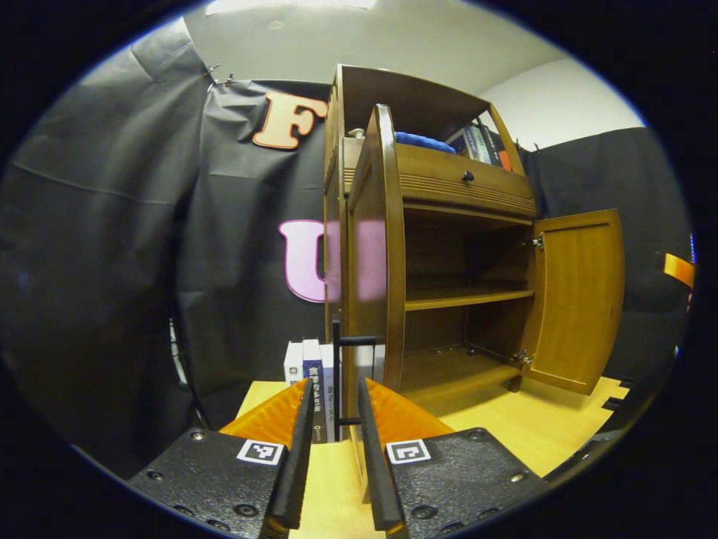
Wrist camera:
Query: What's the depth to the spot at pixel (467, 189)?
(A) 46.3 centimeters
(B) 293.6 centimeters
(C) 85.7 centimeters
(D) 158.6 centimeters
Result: A
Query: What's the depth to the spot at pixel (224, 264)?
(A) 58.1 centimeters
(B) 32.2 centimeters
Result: A
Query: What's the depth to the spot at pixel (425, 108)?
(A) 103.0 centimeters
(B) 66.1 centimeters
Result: B
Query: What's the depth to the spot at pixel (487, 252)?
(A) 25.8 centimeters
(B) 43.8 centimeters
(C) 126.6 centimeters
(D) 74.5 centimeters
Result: D
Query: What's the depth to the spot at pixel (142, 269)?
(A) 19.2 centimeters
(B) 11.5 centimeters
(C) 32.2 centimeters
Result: C
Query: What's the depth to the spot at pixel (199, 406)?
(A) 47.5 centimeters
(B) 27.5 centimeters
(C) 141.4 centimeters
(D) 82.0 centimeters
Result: A
